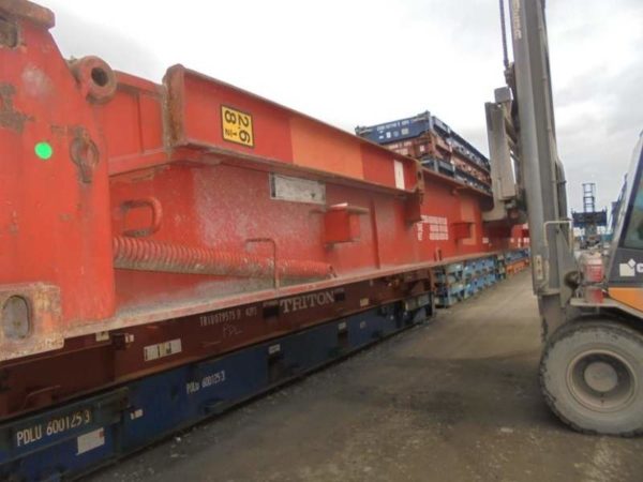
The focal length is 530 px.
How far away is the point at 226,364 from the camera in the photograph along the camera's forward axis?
486 cm

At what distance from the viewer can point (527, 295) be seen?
43.1ft

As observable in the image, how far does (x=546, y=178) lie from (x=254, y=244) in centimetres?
266

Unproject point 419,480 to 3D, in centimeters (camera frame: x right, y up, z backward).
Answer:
(63, -154, -341)

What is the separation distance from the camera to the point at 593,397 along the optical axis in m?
4.03

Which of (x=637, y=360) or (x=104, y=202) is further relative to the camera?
(x=637, y=360)

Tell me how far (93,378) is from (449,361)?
172 inches

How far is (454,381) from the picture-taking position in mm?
5609

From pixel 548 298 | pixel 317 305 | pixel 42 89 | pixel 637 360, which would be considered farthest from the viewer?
pixel 317 305

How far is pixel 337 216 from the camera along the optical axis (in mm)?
4758

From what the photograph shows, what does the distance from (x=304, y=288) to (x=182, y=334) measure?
113 centimetres

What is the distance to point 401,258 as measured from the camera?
6.60 metres

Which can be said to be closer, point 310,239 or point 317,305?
point 310,239

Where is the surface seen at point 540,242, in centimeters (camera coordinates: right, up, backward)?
(190, -1, -459)

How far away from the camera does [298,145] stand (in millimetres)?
4203

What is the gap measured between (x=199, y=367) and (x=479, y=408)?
2.48m

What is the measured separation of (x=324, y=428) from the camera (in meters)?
4.48

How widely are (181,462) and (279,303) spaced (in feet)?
6.76

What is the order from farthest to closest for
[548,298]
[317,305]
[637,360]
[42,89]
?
[317,305] → [548,298] → [637,360] → [42,89]

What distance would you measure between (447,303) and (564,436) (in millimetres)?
7625

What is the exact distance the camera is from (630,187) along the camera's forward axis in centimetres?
427

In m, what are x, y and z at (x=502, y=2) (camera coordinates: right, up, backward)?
(1.78, 2.35, -5.21)

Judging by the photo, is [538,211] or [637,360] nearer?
[637,360]
